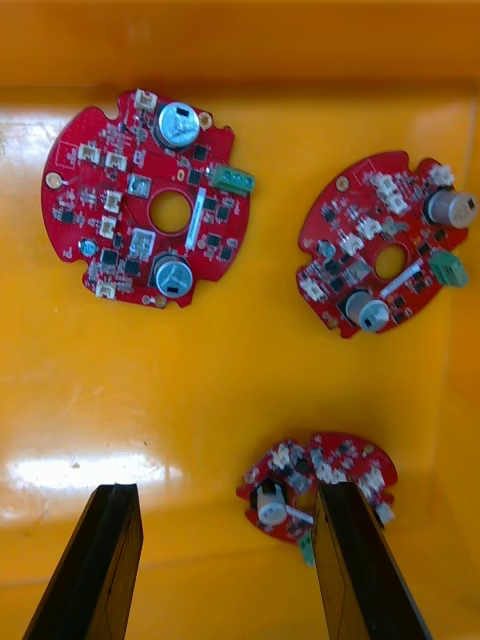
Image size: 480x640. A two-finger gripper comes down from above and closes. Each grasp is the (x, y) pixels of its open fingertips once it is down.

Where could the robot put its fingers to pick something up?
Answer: [[216, 214], [243, 146]]

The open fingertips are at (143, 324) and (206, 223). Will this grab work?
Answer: Yes

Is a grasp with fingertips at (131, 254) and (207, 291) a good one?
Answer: Yes

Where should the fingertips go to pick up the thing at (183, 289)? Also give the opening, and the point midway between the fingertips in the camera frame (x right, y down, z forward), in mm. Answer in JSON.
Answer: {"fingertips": [[132, 279], [209, 267]], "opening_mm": 36, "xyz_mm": [-27, -17, 183]}

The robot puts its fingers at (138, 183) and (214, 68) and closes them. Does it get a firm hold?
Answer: No

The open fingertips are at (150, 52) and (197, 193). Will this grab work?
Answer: No

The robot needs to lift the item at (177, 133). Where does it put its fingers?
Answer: [[129, 125], [219, 131]]

